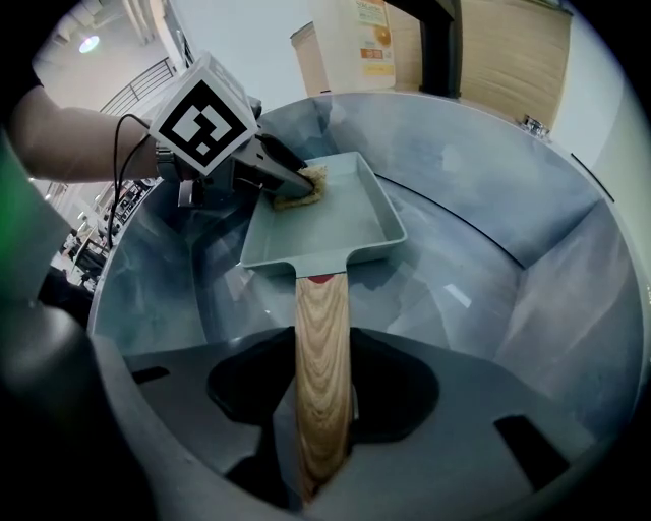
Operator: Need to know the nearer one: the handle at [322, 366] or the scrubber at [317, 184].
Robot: I'd say the handle.
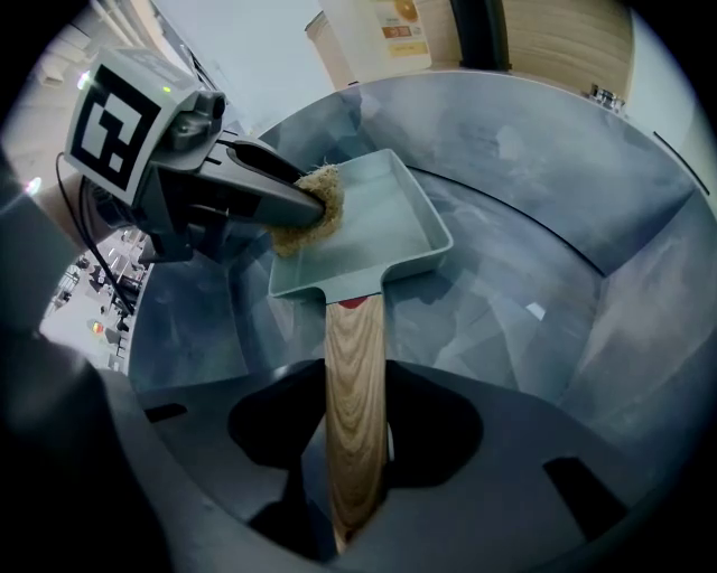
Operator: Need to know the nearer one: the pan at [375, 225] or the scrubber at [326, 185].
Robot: I'd say the scrubber.
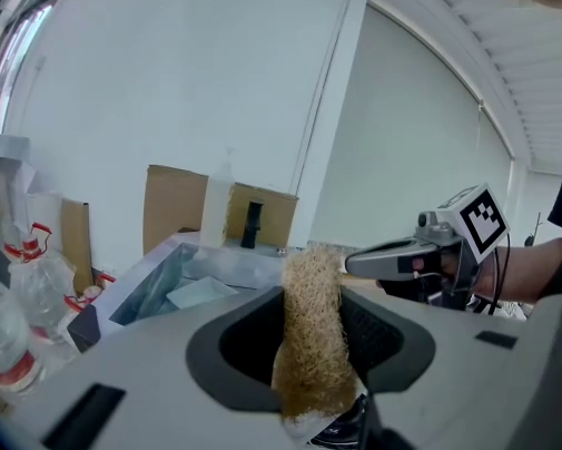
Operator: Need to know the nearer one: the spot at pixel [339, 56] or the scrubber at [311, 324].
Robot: I'd say the scrubber at [311, 324].
